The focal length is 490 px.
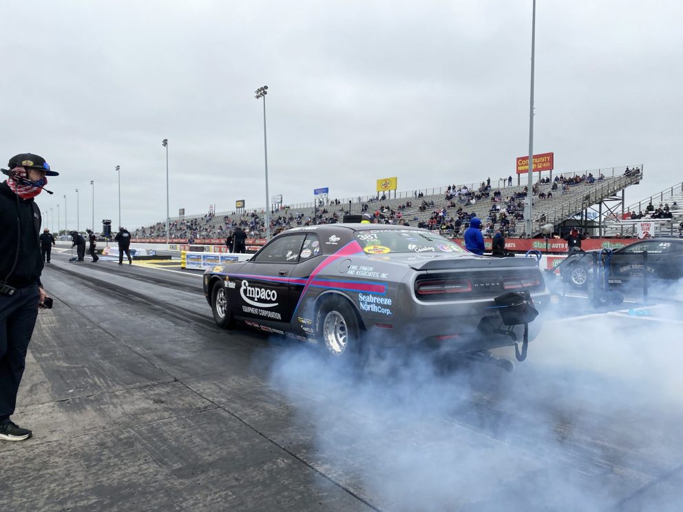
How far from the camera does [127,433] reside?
325 cm

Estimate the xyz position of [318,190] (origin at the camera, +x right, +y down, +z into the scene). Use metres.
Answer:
(-2.94, -8.38, 62.81)

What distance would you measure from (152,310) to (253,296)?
3813 mm

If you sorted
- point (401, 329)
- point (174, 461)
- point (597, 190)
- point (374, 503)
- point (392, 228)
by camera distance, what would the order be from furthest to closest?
point (597, 190) → point (392, 228) → point (401, 329) → point (174, 461) → point (374, 503)

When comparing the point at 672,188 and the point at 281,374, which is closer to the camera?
the point at 281,374

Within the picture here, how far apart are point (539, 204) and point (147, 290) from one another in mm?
27929

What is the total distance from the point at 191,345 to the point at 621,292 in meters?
8.14

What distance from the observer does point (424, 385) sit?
13.4 ft

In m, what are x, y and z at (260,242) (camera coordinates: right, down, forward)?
(-5.61, -0.93, 34.16)

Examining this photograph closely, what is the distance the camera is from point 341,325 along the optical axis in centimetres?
459

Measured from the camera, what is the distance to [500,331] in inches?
165

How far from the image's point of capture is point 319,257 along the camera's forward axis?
5.04 m

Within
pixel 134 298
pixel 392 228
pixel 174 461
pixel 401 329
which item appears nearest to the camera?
pixel 174 461

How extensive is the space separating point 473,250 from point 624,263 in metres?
2.97

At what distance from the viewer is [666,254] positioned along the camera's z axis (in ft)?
31.2

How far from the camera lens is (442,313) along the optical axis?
3914 millimetres

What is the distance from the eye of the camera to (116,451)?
2.98 m

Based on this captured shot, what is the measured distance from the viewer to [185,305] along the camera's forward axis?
9.34m

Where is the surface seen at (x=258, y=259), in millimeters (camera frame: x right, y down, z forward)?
(-1024, 38, 6082)

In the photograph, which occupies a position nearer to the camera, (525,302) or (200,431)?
(200,431)

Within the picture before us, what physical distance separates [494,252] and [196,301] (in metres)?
7.03

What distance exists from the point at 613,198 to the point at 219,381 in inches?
1375

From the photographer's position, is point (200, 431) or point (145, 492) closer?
point (145, 492)
